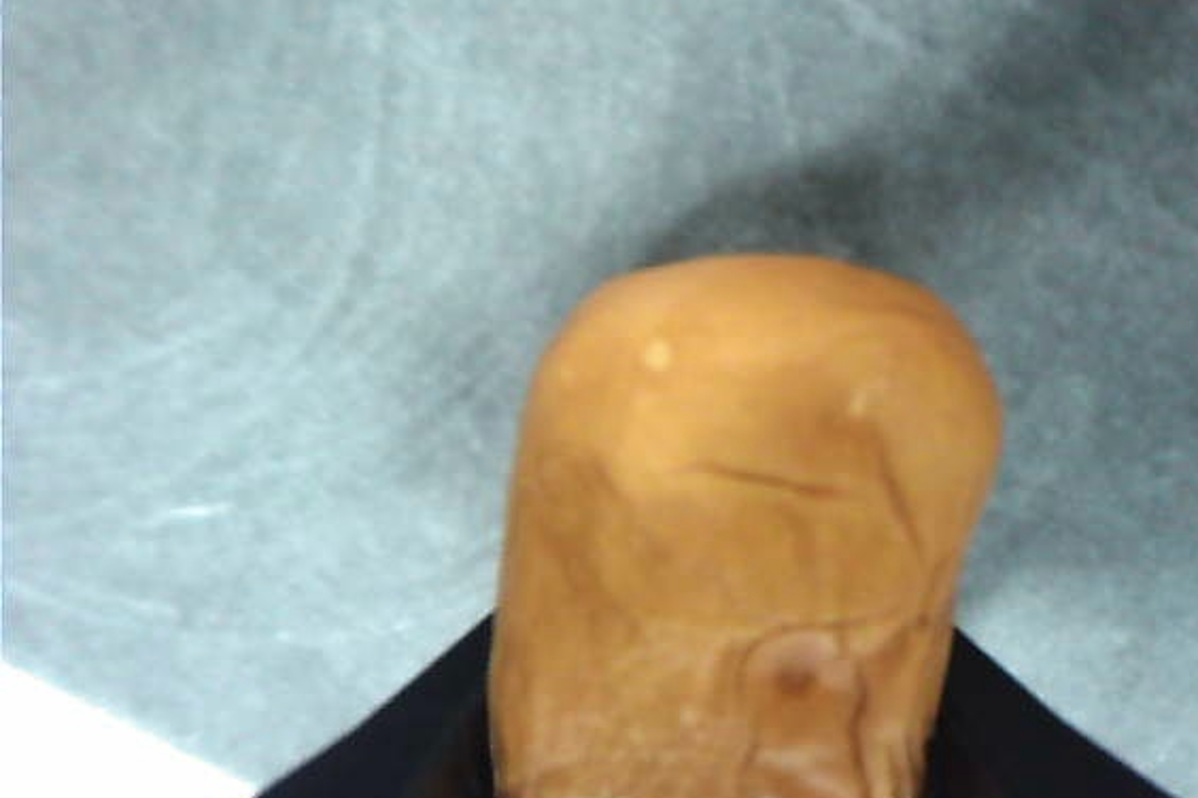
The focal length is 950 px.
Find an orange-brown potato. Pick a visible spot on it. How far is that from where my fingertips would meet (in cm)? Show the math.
Where the fingertips would meet: pixel (704, 615), depth ≈ 12.3 cm
Orange-brown potato: pixel (744, 540), depth ≈ 7.7 cm
Forward = object depth − fingertip depth = 7.7 − 12.3 = -4.6 cm
Right of the fingertips ≈ 0.3 cm
Down from the fingertips ≈ -1.7 cm
Distance = √(forward² + right² + down²) = √((-4.6)² + 0.3² + (-1.7)²) = 4.9 cm
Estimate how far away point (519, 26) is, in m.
0.110
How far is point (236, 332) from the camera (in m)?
0.125
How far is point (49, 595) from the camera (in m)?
0.141
